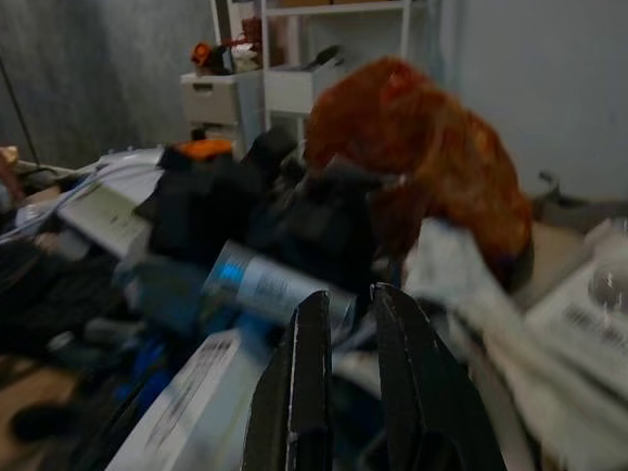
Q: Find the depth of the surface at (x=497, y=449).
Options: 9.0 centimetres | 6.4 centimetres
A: 6.4 centimetres
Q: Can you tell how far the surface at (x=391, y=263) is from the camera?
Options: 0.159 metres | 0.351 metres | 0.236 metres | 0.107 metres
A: 0.236 metres
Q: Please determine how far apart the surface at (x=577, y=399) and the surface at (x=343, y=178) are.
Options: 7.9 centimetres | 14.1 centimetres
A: 14.1 centimetres
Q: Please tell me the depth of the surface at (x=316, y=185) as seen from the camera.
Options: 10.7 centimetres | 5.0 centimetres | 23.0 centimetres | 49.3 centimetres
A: 23.0 centimetres
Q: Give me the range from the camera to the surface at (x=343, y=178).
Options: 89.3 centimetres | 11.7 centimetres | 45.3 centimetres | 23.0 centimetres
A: 23.0 centimetres
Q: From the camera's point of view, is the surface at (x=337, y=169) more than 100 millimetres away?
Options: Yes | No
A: Yes
